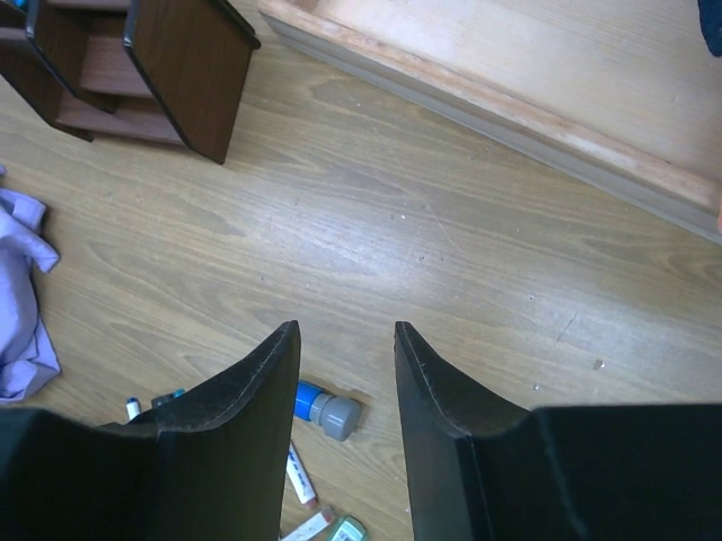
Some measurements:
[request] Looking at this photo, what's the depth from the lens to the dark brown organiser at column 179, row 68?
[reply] about 35.6cm
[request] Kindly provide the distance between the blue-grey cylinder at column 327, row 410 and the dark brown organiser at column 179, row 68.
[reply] about 30.0cm
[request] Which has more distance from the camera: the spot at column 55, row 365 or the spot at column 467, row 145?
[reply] the spot at column 55, row 365
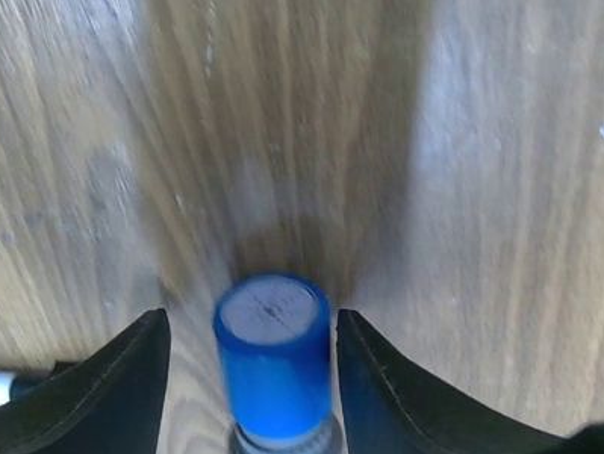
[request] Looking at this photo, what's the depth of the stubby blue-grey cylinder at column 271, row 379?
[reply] about 12.9cm
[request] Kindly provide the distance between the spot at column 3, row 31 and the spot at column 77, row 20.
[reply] about 1.5cm
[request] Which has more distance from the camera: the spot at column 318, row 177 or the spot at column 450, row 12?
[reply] the spot at column 318, row 177
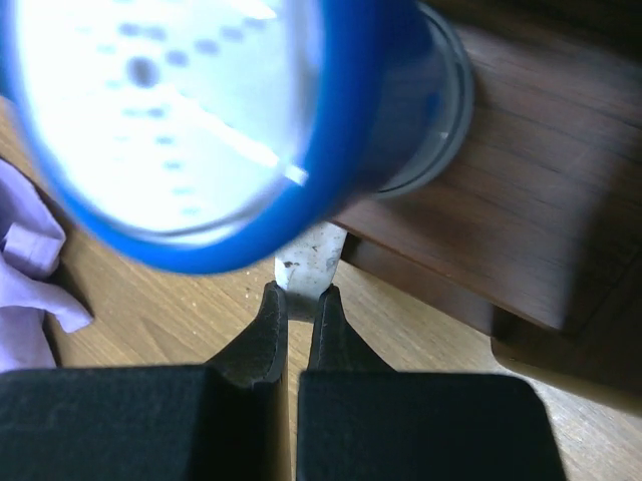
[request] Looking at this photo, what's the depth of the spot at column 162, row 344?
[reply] about 23.5cm
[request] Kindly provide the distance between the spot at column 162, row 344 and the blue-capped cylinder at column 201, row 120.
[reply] about 22.7cm
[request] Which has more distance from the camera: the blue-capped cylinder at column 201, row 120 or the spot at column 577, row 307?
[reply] the spot at column 577, row 307
